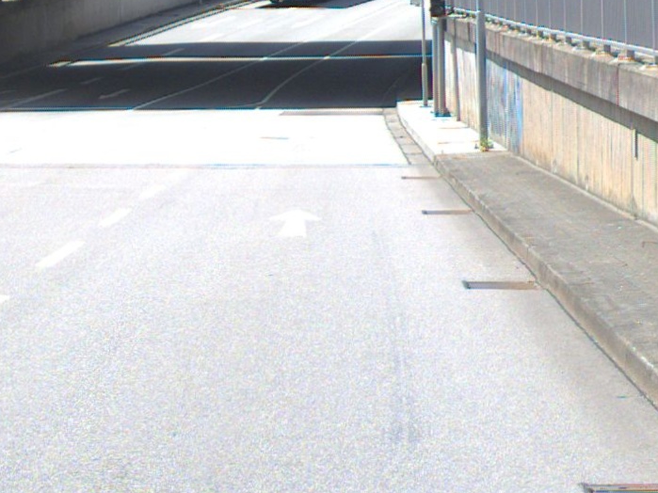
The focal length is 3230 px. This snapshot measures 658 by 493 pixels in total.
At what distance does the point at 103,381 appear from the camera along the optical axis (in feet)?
49.5

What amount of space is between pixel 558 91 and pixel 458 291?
20328 millimetres

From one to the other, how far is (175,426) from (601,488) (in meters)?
2.53

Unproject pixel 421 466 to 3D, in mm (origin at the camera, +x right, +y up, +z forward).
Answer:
(343, -811, 12027)

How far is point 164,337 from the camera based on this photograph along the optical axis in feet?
56.7

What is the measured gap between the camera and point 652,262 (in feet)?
68.8

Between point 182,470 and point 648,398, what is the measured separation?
3086 mm

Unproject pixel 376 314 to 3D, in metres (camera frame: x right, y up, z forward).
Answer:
(0.27, -0.39, 18.72)

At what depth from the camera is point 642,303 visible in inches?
703

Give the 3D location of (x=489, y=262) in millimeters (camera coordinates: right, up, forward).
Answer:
(1171, -113, 23404)

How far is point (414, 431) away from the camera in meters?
13.1

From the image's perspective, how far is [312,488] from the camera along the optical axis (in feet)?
37.4

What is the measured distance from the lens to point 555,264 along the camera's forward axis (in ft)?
75.1

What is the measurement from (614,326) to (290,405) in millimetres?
4249

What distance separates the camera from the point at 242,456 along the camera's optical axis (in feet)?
40.3

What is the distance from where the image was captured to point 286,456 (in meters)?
12.3
